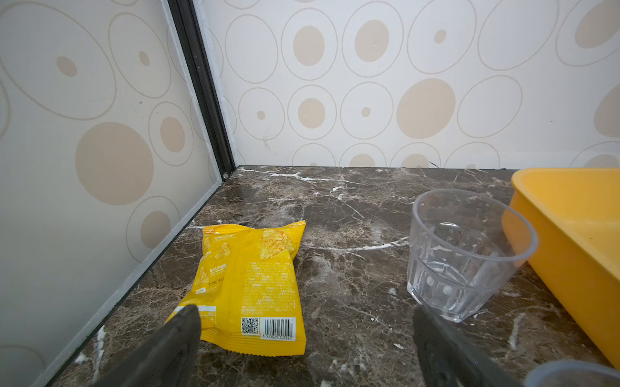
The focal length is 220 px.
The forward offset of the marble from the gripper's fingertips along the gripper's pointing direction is 248 millimeters.
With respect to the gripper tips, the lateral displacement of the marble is 78 millimeters to the right.
